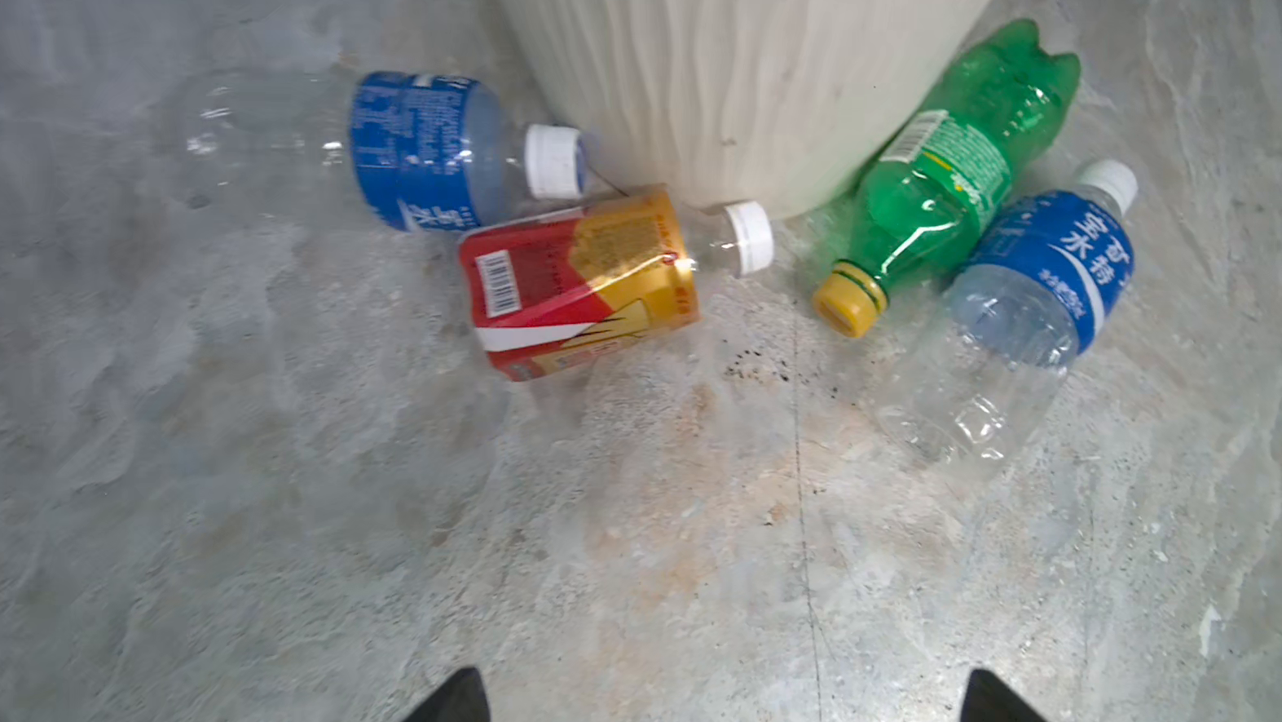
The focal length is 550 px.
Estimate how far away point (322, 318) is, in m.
0.268
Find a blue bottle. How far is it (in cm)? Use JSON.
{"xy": [413, 149], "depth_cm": 22.4}
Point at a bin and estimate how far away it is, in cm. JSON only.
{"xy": [757, 1], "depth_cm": 15.4}
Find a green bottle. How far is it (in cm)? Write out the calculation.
Pixel: (943, 186)
Edge pixels: (837, 325), (1039, 45)
Span in the image = sqrt((1039 - 837)^2 + (325 - 45)^2) = 345 px
True span: about 15.4 cm
Depth = focal length * true span / span in the image = 550 * 15.4 / 345 = 24.6 cm
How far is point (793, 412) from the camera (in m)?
0.272
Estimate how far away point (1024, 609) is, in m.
0.258
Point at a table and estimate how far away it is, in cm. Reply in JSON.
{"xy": [205, 551], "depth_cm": 24.2}
